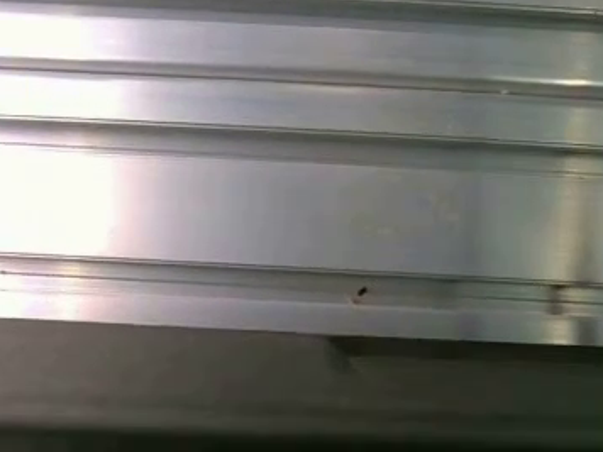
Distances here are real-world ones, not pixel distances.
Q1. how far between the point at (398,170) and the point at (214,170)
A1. 53 mm.

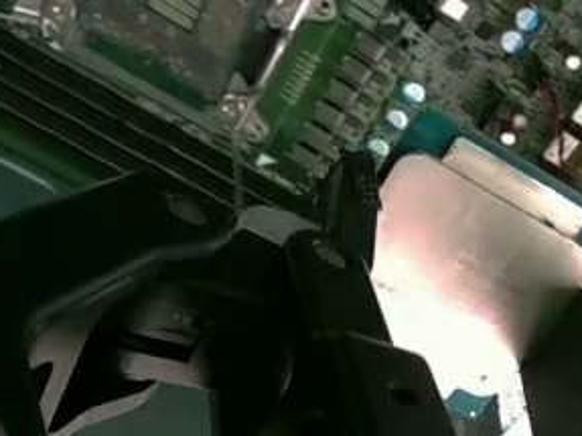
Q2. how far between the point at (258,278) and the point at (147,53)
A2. 233 mm.

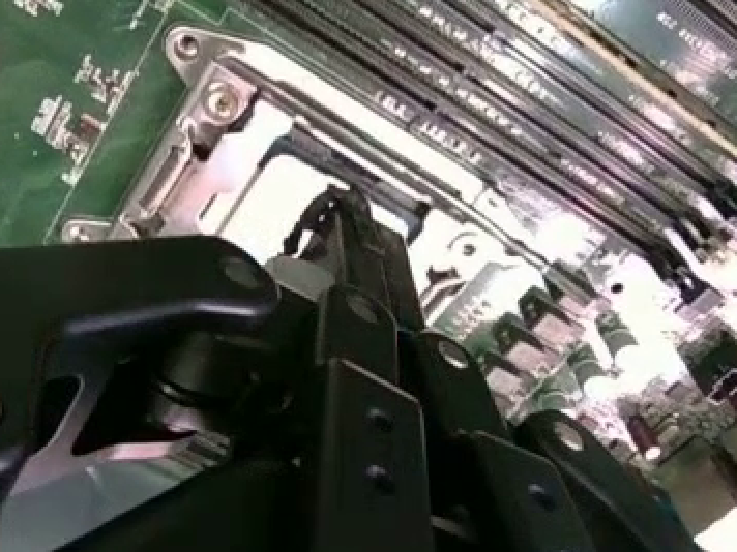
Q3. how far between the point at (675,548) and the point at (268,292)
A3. 62 mm.

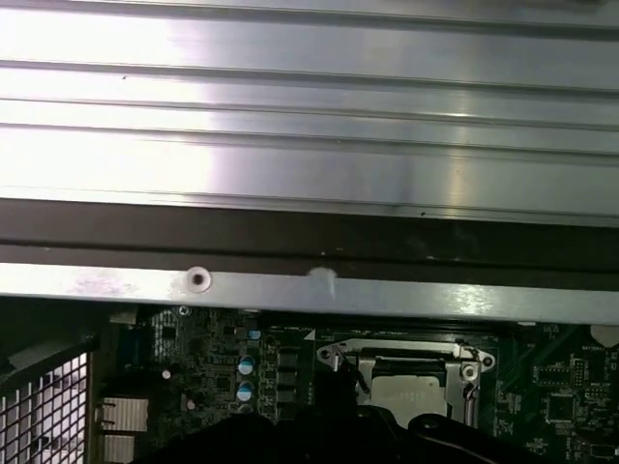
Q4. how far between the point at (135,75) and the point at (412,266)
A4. 234 mm.

